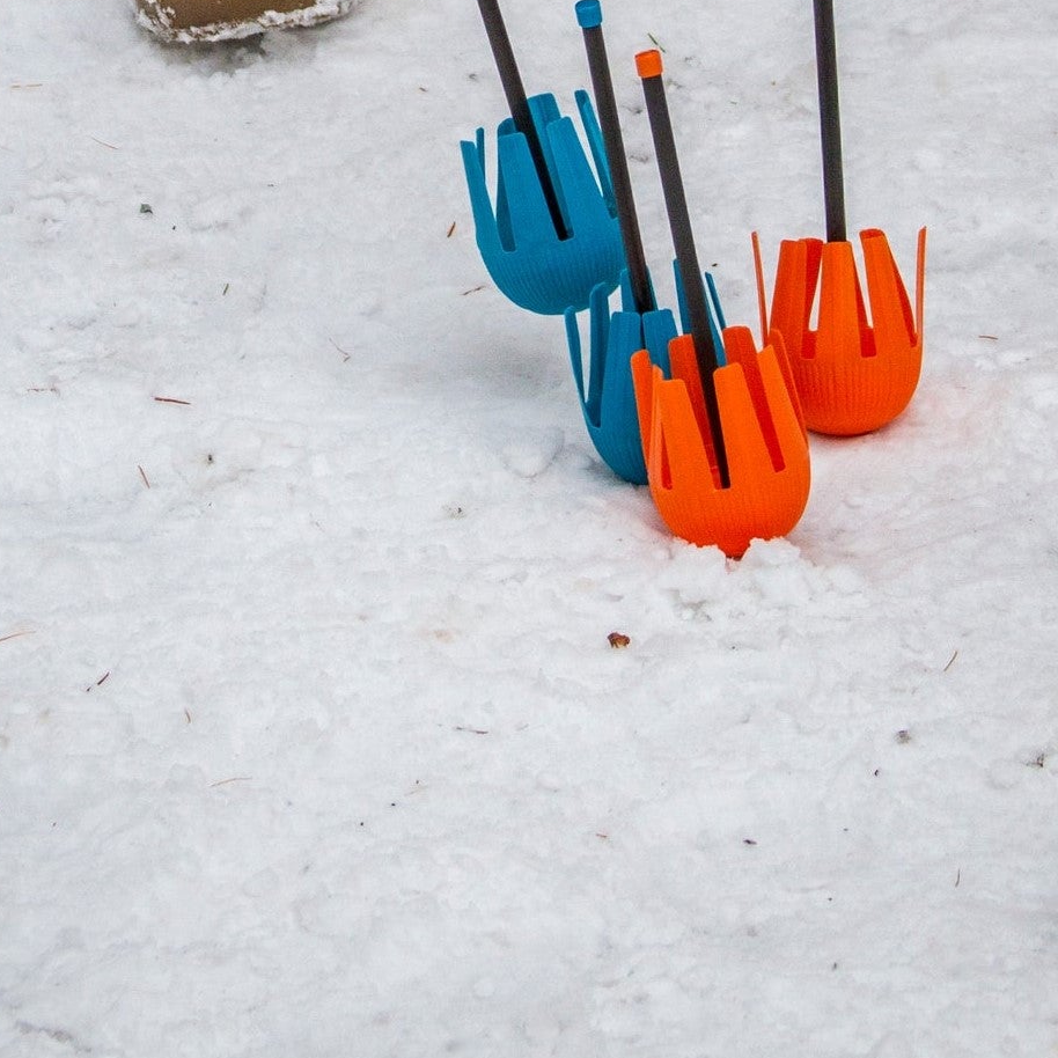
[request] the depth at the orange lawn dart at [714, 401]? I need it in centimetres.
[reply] Approximately 134 cm.
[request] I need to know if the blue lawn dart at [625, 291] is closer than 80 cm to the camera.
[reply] Nope
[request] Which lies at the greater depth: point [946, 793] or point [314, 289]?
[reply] The more distant is point [314, 289].
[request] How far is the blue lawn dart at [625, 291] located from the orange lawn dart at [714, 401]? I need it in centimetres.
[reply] Around 12 cm.
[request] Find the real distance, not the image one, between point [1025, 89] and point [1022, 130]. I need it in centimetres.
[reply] approx 5 cm
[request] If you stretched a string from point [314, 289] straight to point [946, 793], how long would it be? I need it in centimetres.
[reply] 54 cm
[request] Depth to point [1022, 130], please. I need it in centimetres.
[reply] It's roughly 174 cm from the lens.
